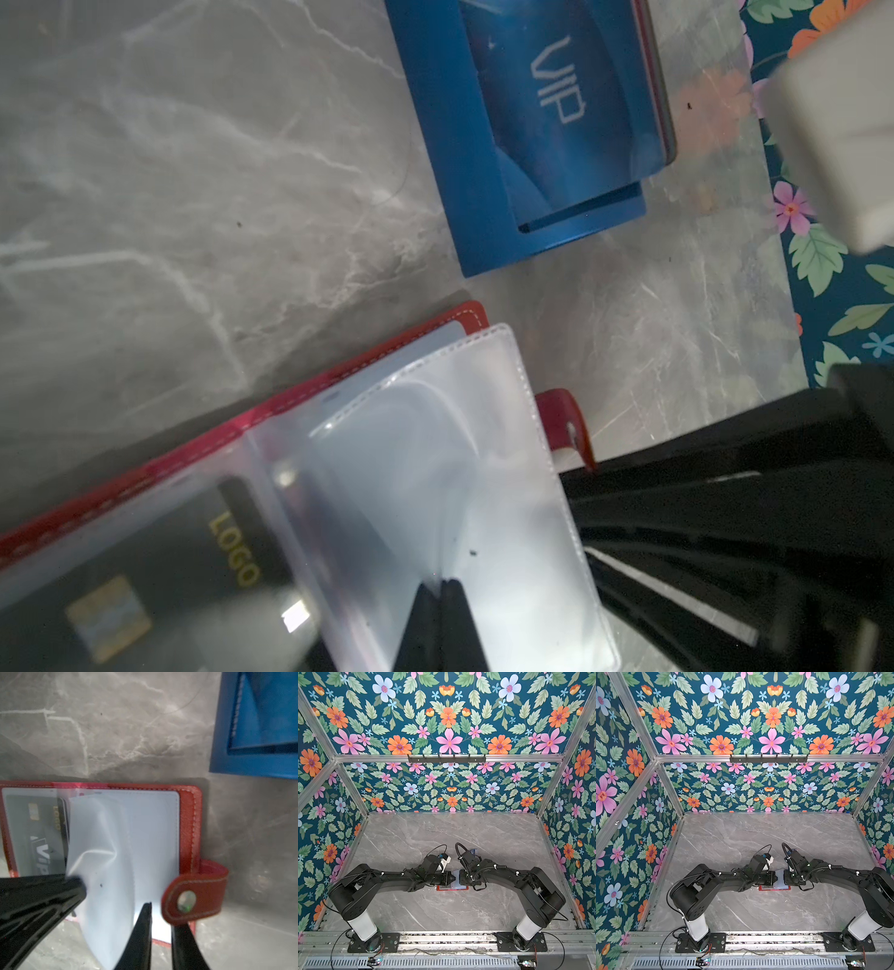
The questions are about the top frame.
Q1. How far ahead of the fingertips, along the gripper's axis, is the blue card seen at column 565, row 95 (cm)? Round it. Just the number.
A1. 8

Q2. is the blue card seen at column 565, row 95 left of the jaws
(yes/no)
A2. No.

